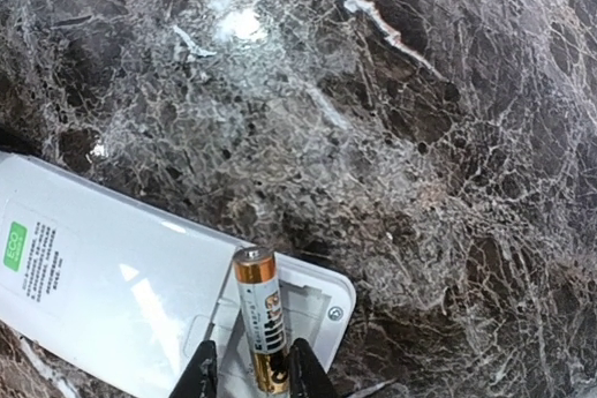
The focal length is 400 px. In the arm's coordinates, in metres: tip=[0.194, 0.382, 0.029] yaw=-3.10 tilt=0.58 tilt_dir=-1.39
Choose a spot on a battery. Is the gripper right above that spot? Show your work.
Battery: pixel (256, 275)
Going straight down, the gripper lands at: (253, 355)
Gap right in the image ≈ 0.001 m
Gap up in the image ≈ 0.024 m
Image right, in the arm's axes = (cos(yaw), sin(yaw)) = (cos(-3.10), sin(-3.10)) = (-0.999, -0.042)
Image up, in the arm's axes = (-sin(yaw), cos(yaw)) = (0.042, -0.999)
Move = gap right × image right + gap up × image up = 0.001 × (-0.999, -0.042) + 0.024 × (0.042, -0.999) = (0.000, -0.024) m
Target = tip + move = (0.194, 0.382) + (0.000, -0.024) = (0.194, 0.358) m
Distance to move = √(0.000² + (-0.024)²) = 0.024 m
Lined up (within 0.02 m)? 0.024 ≥ 0.02, so no
